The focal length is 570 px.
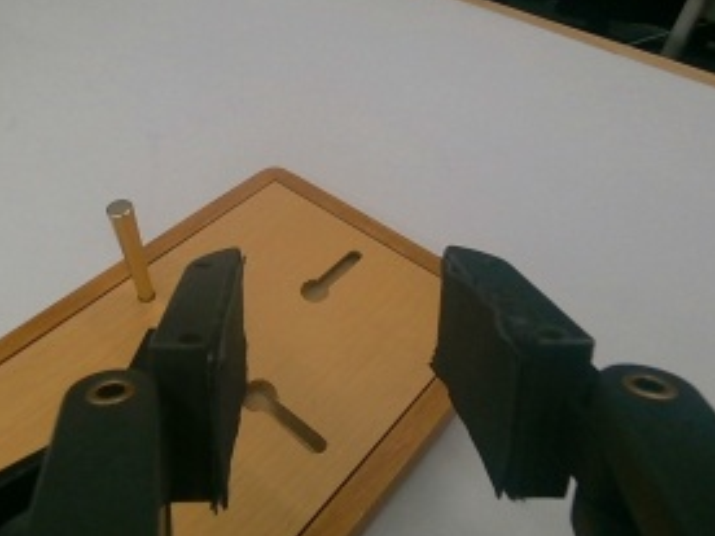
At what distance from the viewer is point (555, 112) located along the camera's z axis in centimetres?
32.7

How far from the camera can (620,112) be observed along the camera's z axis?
0.332 metres

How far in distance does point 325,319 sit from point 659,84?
0.908ft

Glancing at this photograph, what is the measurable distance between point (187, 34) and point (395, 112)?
0.535ft

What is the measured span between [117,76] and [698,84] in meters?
0.353

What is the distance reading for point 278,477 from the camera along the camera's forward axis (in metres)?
0.172

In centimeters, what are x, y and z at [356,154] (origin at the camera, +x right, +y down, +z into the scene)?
(-0.1, -5.8, 28.7)

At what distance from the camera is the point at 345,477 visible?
6.85 inches

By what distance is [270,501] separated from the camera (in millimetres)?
167

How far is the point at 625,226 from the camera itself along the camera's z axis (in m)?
0.267

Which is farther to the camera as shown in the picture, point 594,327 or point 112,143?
point 112,143

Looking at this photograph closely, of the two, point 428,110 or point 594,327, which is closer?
point 594,327

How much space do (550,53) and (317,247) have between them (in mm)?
240

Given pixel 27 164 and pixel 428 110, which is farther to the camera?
pixel 428 110

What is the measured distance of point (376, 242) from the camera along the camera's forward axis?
0.785ft

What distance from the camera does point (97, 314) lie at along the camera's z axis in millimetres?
205

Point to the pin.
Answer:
[130,249]

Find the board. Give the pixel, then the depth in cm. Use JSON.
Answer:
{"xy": [6, 407], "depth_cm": 17.8}

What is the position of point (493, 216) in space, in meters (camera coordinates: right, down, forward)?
(0.061, -0.024, 0.263)
